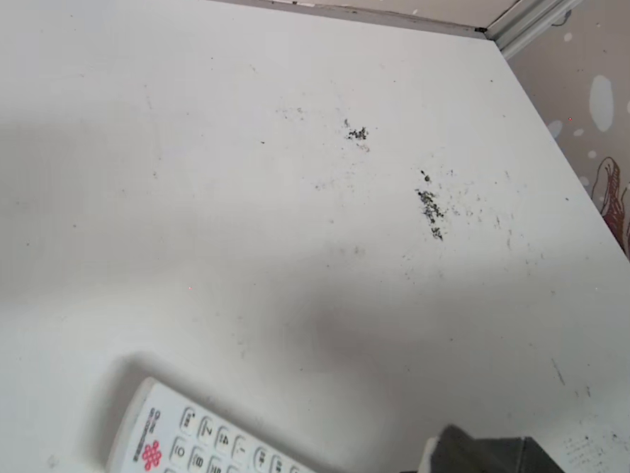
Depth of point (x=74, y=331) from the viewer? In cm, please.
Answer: 24.8
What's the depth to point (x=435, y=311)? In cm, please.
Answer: 42.7
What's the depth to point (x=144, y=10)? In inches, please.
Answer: 14.3
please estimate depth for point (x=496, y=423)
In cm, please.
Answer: 41.7
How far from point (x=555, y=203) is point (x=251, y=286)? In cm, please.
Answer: 41.6
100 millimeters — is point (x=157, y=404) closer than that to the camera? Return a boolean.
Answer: false
